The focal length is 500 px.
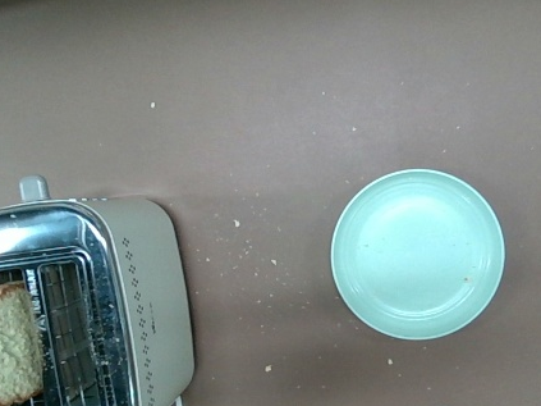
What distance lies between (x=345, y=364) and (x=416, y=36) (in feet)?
1.312

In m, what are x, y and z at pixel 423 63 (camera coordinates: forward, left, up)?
(0.572, -0.179, 0.162)

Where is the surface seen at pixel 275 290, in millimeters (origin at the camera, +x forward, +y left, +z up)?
(608, -7, -107)

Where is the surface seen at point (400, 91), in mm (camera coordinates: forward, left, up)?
(577, -153, 130)

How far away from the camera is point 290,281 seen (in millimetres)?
605

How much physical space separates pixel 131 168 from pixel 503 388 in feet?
1.739

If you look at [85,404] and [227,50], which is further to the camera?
[227,50]

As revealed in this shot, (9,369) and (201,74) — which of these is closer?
(9,369)

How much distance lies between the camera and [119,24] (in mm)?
633

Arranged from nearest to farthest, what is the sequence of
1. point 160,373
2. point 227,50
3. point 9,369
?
point 9,369, point 160,373, point 227,50

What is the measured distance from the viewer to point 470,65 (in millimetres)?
563

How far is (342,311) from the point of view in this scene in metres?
0.595

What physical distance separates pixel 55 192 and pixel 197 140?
7.72 inches

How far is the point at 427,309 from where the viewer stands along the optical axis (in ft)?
1.877

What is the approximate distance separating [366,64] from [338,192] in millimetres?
153

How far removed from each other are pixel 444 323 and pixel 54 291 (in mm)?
417

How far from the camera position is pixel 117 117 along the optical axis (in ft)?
2.088

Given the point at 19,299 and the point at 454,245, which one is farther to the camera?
the point at 454,245

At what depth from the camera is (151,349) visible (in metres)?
0.491

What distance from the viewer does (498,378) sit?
56.4 centimetres

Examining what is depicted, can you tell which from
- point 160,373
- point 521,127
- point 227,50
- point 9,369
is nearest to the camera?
point 9,369

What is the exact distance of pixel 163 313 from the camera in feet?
1.743

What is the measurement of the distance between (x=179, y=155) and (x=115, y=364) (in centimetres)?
26.9
